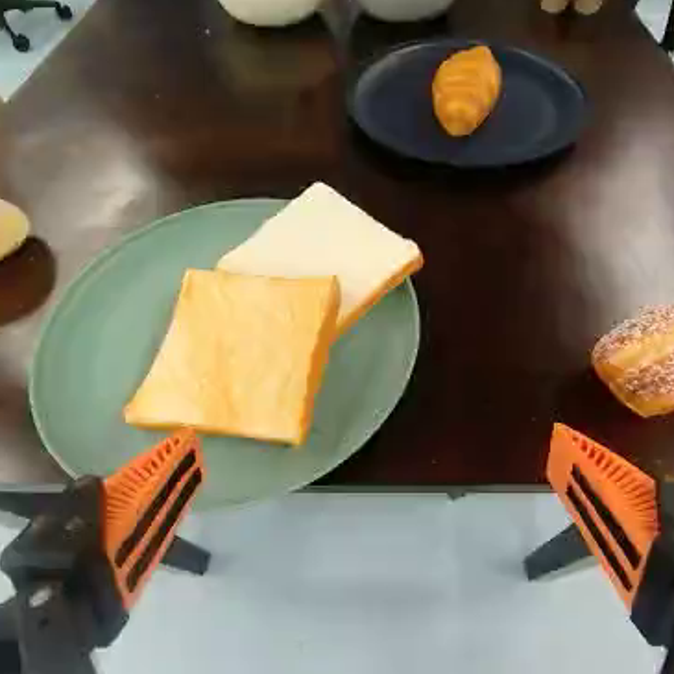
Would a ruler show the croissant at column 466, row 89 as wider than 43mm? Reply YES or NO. YES.
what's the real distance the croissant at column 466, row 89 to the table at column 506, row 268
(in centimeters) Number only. 20.1
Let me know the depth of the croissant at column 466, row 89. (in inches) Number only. 16.4
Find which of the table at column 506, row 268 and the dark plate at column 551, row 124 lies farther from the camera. dark plate
